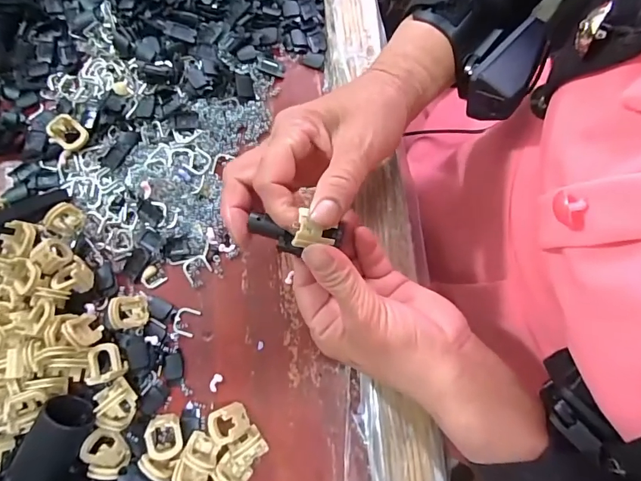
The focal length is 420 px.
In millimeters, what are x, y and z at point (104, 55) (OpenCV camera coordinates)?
(-181, -155, 343)

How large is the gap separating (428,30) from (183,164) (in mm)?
193

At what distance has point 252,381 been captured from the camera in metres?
0.293

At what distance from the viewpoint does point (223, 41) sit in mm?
335

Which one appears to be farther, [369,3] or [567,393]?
[369,3]

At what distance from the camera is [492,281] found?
0.986 ft

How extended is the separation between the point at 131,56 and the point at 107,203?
12.5 centimetres

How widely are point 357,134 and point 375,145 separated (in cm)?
1.1

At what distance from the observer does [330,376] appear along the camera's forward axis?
29.3 cm

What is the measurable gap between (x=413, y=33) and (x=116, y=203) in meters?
0.241

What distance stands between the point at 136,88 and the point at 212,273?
0.163 metres

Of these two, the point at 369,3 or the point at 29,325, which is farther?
the point at 369,3

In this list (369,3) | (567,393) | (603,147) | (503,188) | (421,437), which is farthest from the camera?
(369,3)

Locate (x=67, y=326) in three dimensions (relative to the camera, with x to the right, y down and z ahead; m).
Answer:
(-0.167, 0.057, 0.278)

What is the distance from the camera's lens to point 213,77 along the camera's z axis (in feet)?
1.064

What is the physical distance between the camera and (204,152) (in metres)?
0.320

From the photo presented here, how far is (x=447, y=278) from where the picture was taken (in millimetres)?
357

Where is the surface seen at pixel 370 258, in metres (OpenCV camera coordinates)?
(0.030, 0.011, 0.253)

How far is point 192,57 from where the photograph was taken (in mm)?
338

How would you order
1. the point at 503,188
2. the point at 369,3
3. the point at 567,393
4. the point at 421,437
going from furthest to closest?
1. the point at 369,3
2. the point at 503,188
3. the point at 421,437
4. the point at 567,393

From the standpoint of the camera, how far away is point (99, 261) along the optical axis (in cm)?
31.0

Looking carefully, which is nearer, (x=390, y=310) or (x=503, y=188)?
(x=390, y=310)

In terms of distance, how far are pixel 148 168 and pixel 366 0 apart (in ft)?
0.734
